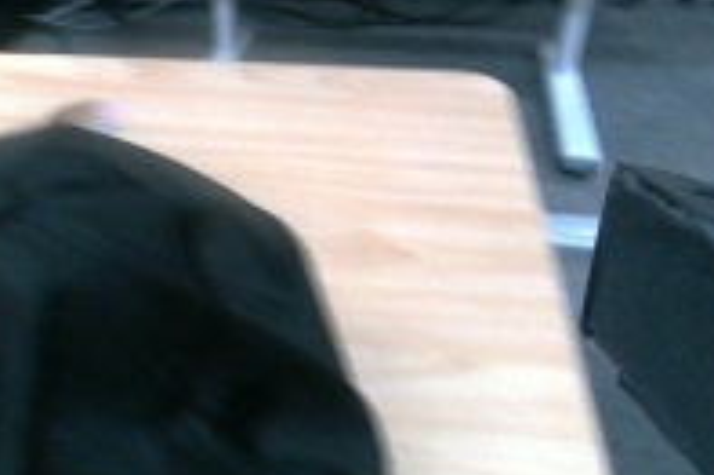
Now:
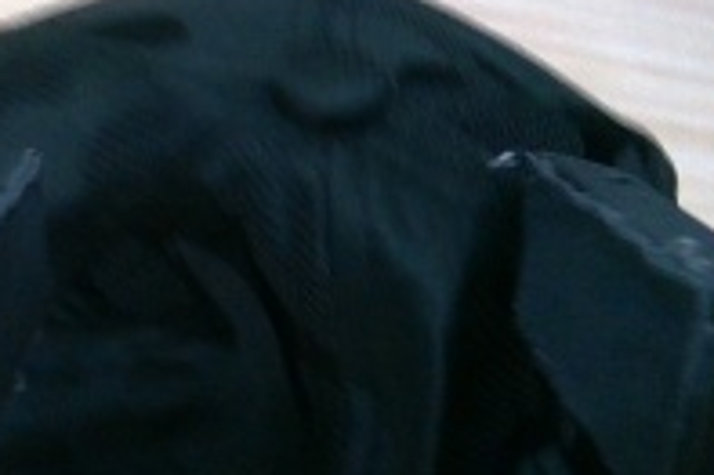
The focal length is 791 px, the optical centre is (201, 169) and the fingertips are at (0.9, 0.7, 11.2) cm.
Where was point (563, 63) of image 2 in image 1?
[359, 170]
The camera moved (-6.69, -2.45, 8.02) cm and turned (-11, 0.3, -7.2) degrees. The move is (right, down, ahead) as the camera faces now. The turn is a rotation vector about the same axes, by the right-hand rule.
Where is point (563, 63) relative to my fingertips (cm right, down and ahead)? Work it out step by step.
Same point in image 1: (359, 170)
Lens distortion: small
Corrected for the turn = (359, 170) rotated by (11, -0.3, 7.2) degrees = (365, 37)
Shift in x = 365 - 563 = -198 px
Pixels from centre = 365 - 201 = 164 px
Depth = (focal length * move right - pixels from centre * move ahead) / shift = (791 * (-6.69) - 164 * 8.02) / (-198) = (-5291.79 - 1315.28) / (-198) = -6607.07 / (-198) = 33.4 cm
Right of the camera = (x - centre x) * depth / focal length = (563 - 201) * 33.4 / 791 = 15.3 cm
Down from the camera = (y - centre y) * depth / focal length = (63 - 169) * 33.4 / 791 = -4.5 cm
From the fingertips = (right, down, depth) - fingertips = (15.3, -4.5, 33.4) - (0.9, 0.7, 11.2) = (14.4, -5.2, 22.2) cm
Between the fingers? no
